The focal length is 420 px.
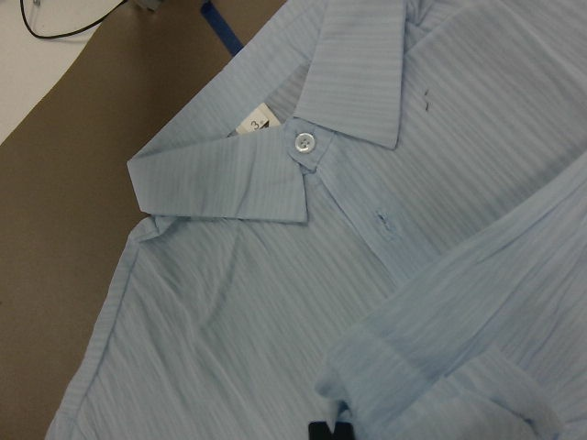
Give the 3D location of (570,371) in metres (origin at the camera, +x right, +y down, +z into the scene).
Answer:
(0.124, 0.069, 0.190)

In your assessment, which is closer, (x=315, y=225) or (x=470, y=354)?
(x=470, y=354)

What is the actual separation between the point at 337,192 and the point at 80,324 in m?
0.21

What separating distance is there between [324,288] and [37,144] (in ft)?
0.88

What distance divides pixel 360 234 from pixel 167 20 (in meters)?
0.21

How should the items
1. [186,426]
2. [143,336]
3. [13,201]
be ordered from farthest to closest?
[13,201] > [143,336] > [186,426]

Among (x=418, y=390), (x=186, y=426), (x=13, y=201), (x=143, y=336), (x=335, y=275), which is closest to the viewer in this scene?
(x=418, y=390)

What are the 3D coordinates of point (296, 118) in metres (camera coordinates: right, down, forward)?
(0.001, -0.060, 0.256)

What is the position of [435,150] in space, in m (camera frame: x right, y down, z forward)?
(0.075, -0.036, 0.226)

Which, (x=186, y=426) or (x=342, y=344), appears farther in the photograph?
(x=186, y=426)

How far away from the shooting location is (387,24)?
9.21 inches

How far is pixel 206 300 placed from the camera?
0.27m

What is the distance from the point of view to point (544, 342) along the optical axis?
0.634ft

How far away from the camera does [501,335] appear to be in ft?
0.64

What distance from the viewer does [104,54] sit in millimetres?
323

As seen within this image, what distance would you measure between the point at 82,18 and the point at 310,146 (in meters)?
0.40

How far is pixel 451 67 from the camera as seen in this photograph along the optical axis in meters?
0.23

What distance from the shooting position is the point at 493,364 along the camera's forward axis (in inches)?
7.50

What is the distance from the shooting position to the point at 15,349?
0.33 metres

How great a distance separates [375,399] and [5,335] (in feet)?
0.99

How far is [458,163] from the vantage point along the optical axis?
0.22 m

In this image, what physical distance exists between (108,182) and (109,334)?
0.354 feet

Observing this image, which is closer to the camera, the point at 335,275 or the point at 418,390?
the point at 418,390
